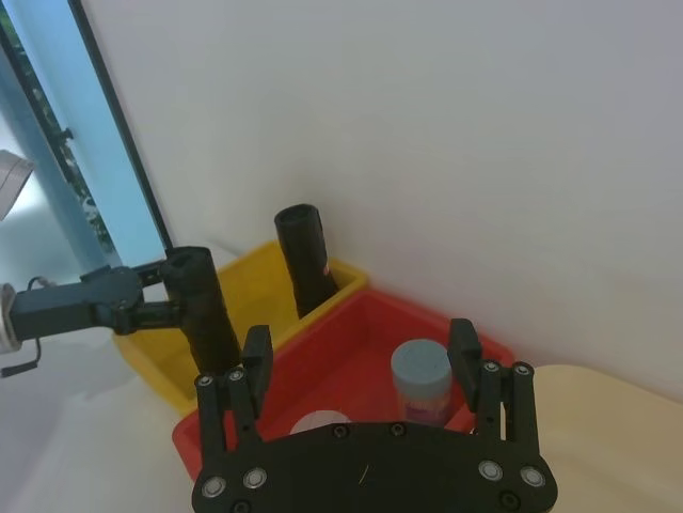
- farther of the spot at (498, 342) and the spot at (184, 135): The spot at (184, 135).
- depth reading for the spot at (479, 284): 15.4 inches.
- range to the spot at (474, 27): 11.1 inches.
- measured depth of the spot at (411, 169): 15.0 inches.
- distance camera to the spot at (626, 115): 9.6 inches.
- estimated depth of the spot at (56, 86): 44.0 inches.
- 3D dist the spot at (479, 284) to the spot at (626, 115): 7.4 inches.
